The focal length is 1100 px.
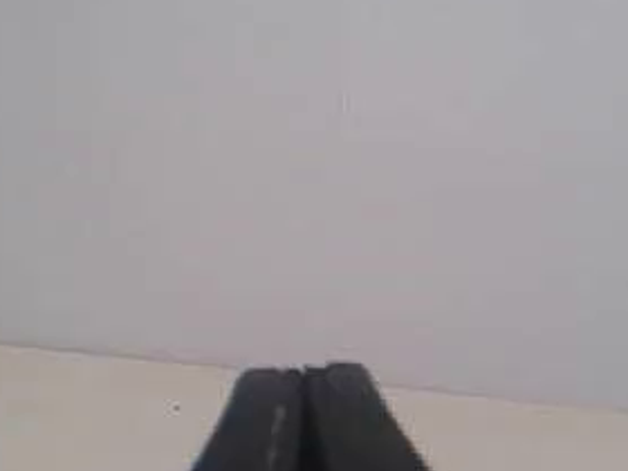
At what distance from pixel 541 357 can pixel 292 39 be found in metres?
0.248

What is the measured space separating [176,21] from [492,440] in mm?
311

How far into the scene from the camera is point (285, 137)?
671 mm

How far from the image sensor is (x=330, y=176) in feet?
2.216

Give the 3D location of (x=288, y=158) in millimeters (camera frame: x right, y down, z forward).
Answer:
(-16, -47, 675)

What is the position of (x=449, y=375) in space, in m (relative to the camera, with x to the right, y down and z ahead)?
(0.085, 0.087, 0.707)

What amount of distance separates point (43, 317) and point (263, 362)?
0.489ft

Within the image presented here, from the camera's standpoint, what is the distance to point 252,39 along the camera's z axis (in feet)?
2.148

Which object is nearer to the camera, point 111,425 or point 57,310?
point 111,425

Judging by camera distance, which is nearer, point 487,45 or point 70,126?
point 487,45

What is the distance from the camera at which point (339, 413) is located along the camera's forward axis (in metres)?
0.104

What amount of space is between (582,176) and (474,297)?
99 mm

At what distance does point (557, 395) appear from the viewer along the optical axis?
70.2cm

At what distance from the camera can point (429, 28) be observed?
0.639 metres

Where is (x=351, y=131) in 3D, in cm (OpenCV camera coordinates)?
(2.2, -6.3, 66.5)

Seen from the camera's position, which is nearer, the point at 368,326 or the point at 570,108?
the point at 570,108

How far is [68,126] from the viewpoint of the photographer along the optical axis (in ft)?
2.264

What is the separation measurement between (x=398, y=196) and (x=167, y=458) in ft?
0.670

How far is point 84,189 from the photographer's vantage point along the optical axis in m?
0.702

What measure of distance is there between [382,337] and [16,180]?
25.4cm

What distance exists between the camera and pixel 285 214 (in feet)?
2.254
